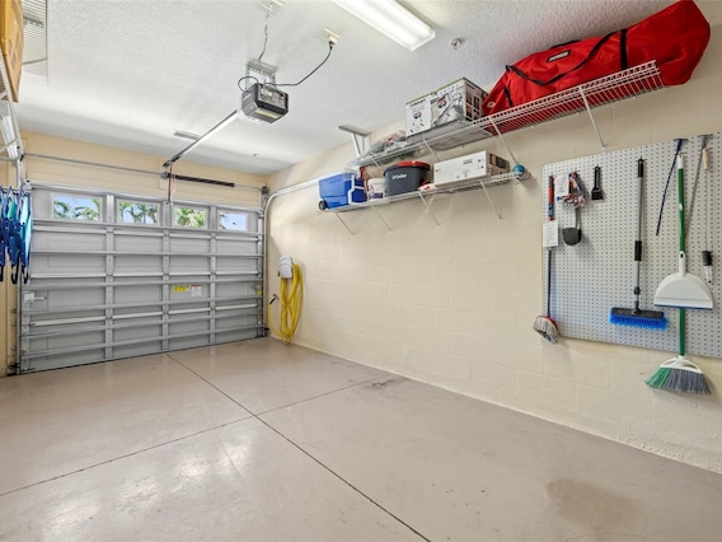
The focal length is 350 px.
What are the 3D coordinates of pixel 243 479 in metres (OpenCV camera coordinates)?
(-0.63, 1.11, 1.93)

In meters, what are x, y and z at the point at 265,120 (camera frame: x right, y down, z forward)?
(-0.69, -1.10, 2.61)

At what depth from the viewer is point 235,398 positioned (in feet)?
10.2

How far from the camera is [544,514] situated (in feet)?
5.26

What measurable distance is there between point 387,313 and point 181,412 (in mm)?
2065

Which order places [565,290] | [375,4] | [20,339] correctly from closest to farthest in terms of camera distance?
[375,4] < [565,290] < [20,339]

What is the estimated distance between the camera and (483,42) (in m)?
2.35

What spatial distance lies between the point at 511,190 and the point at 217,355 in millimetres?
3993

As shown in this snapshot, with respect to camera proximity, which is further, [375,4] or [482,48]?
[482,48]

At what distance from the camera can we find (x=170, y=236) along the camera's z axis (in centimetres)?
500

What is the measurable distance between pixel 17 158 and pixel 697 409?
488 centimetres

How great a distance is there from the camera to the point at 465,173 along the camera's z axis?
8.68ft

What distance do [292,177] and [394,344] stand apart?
3.05m

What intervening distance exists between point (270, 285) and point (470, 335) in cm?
371

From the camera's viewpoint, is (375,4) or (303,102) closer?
(375,4)

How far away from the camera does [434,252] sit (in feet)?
10.9

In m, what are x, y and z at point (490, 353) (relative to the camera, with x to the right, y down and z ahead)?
(1.07, 0.67, 2.87)

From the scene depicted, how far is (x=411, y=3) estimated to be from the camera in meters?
2.02

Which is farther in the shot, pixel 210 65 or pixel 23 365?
pixel 23 365

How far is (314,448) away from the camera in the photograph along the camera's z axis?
223cm

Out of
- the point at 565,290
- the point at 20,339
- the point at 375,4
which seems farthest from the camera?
the point at 20,339

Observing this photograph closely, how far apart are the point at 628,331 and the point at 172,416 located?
3.23 m

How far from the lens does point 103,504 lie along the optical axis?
1752mm
